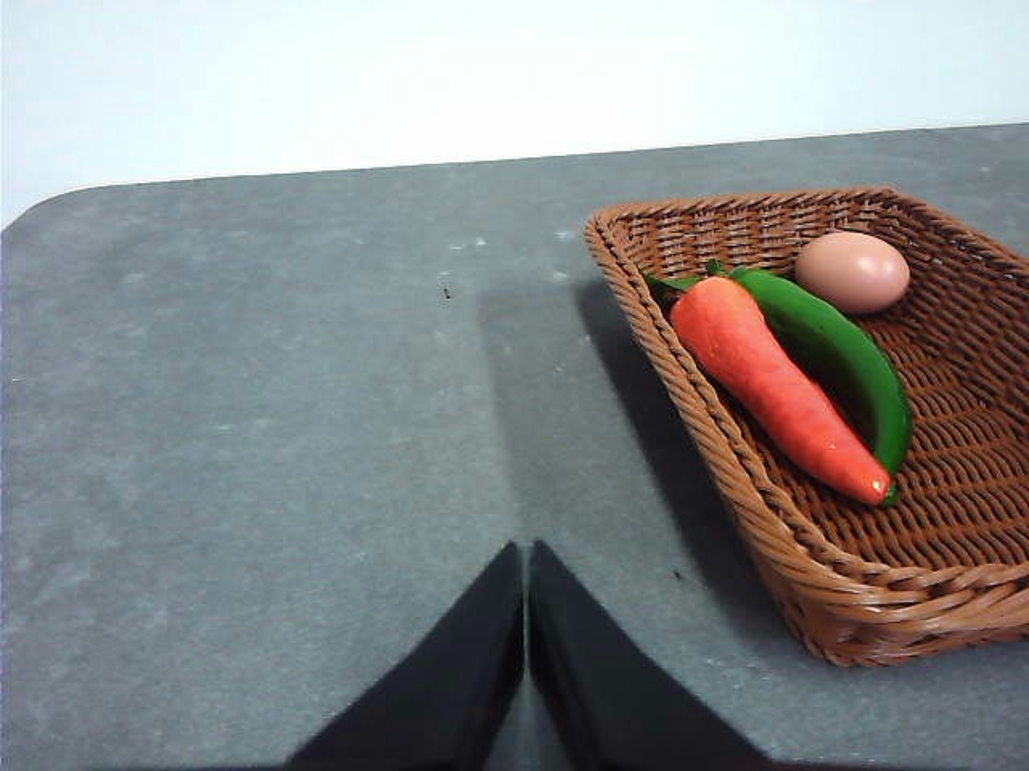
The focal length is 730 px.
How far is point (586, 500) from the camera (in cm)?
31.1
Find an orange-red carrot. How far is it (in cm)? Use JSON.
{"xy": [719, 325], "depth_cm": 33.7}
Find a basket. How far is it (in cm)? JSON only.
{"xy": [920, 577], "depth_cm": 18.7}
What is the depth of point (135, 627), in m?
0.263
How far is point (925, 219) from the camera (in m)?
0.406
